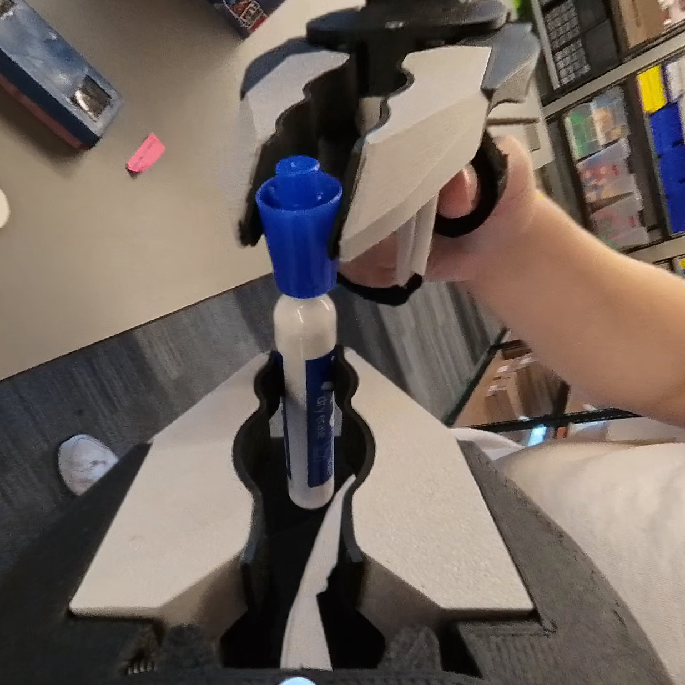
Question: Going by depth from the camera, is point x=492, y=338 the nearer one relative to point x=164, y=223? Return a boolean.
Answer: false

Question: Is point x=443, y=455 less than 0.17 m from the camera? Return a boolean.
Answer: true

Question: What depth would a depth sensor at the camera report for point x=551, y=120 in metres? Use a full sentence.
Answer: Point x=551, y=120 appears at a camera distance of 3.953 m.

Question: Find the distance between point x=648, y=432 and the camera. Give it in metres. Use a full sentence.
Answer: The range from the camera to point x=648, y=432 is 2.126 m.

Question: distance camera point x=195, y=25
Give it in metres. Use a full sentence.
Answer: From the viewpoint of this photo, point x=195, y=25 is 0.503 m away.

